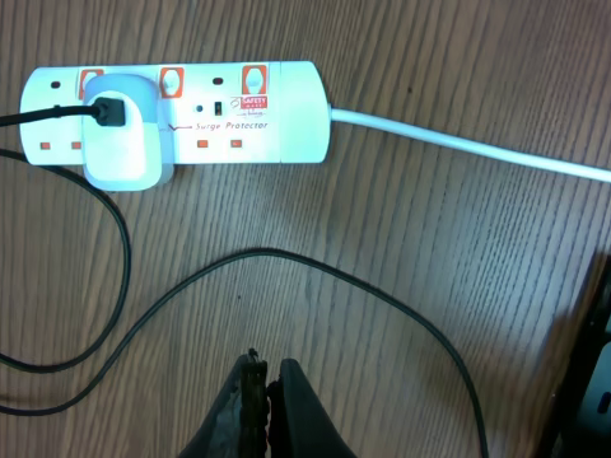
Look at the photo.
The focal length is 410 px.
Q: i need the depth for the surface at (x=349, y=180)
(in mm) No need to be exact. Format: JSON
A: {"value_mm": 294}
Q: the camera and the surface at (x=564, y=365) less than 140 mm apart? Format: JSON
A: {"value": false}
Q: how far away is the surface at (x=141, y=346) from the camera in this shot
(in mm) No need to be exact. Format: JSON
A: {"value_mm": 315}
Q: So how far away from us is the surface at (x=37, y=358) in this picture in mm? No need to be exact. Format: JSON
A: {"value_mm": 317}
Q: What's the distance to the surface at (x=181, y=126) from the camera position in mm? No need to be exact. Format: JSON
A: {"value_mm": 263}
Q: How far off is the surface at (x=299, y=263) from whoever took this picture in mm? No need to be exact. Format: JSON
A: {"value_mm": 304}
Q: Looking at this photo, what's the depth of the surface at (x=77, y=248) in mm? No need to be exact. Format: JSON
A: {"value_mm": 303}
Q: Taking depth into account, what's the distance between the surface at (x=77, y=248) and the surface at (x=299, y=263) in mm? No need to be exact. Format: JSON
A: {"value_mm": 170}
